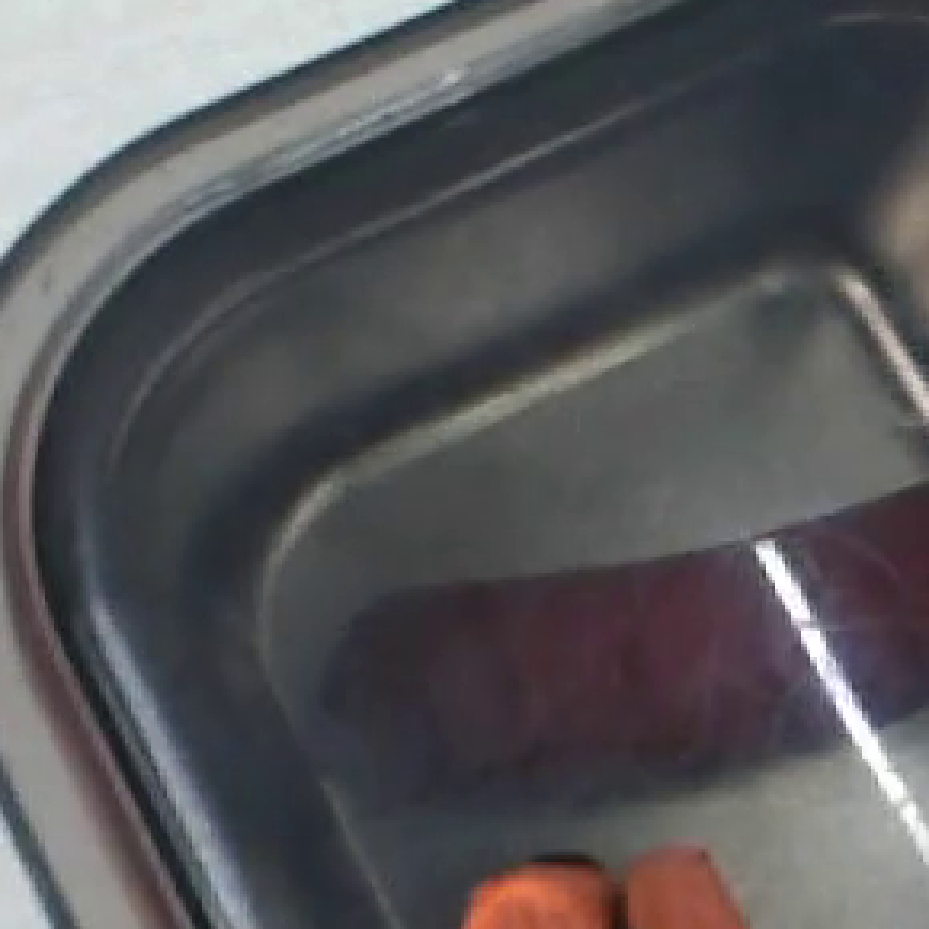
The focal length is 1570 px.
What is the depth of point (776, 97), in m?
0.186
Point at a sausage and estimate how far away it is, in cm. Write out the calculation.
Position in the image: (667, 648)
Endpoints: (670, 555), (716, 775)
Span in pixels = √((716 - 670)² + (775 - 555)²) = 225 px
True span ≈ 2.8 cm
Depth = focal length · true span / span in pixels = 1570 · 2.8 / 225 = 19.5 cm
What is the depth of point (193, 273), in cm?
15.3
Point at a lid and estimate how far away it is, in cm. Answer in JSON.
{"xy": [219, 344], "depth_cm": 16.5}
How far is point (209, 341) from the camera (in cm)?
16.3
